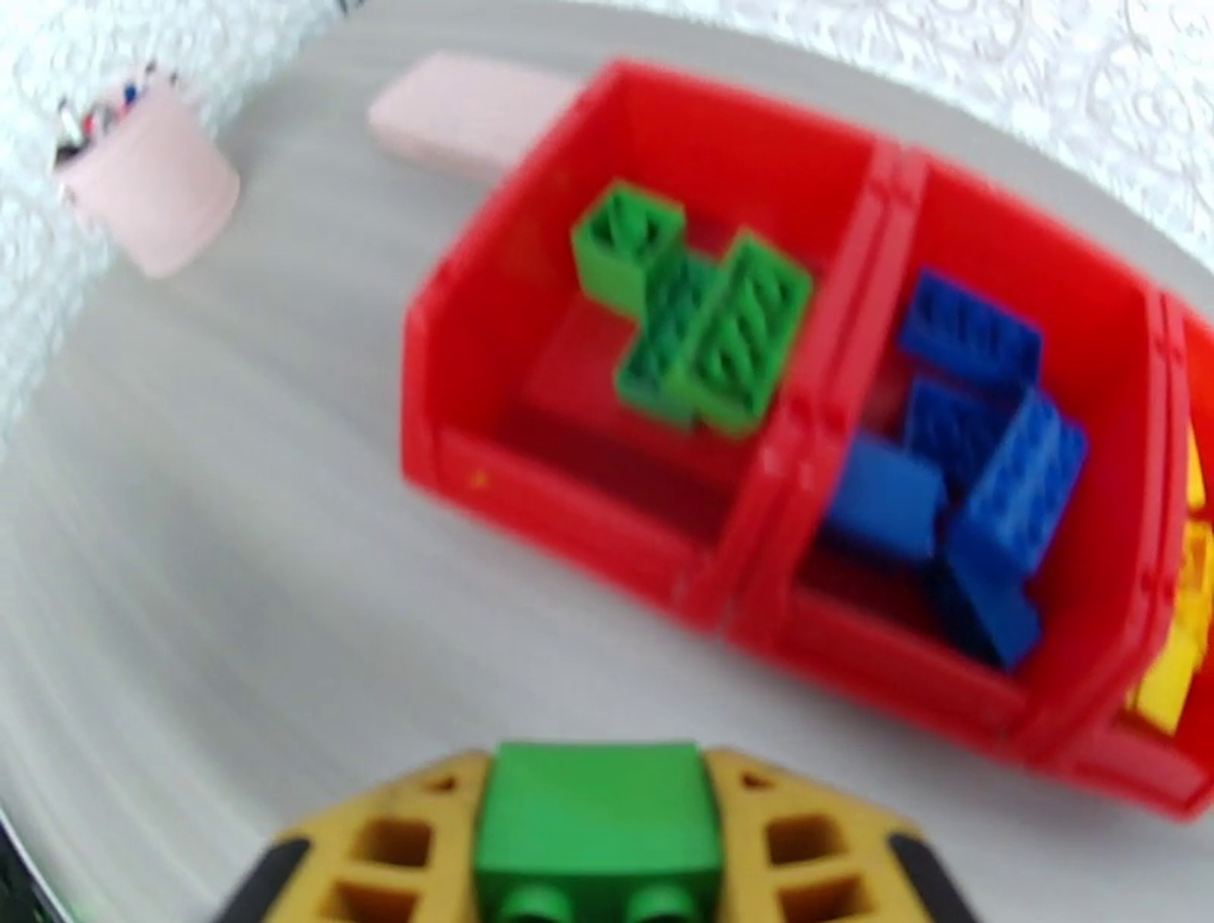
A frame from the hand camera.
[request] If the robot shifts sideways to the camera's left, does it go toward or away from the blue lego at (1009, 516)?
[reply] Away from.
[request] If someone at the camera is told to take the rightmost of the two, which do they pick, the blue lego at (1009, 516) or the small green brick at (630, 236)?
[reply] The blue lego.
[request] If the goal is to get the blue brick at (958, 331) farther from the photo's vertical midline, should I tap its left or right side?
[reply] Left.
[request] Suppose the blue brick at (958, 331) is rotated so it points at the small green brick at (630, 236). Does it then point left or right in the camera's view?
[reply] Left.
